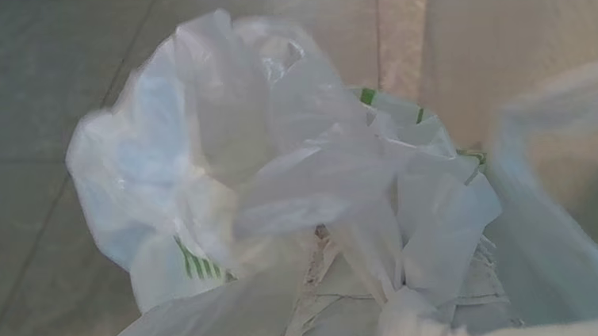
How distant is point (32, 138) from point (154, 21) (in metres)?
0.458

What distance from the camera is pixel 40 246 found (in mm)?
943

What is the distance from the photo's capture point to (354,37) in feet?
4.191

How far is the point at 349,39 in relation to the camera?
4.181 feet

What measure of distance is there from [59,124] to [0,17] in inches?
21.19

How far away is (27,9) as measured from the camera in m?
1.494

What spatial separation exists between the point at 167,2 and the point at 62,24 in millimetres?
279

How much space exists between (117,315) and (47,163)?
0.409 m

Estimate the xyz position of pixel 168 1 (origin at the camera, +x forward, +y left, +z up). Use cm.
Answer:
(146.3, 35.6, 45.9)

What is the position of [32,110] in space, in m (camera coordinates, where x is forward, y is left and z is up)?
(1.196, 0.592, 0.127)

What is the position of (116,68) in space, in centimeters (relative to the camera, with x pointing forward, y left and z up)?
(127.4, 43.4, 23.6)

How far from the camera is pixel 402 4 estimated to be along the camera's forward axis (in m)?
1.358

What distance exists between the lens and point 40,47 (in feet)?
4.473

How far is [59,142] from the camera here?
1104 mm

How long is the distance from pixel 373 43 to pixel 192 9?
0.511 m

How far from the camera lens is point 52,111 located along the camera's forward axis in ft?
3.904

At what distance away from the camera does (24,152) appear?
1.111 meters

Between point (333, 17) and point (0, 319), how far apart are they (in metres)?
0.987
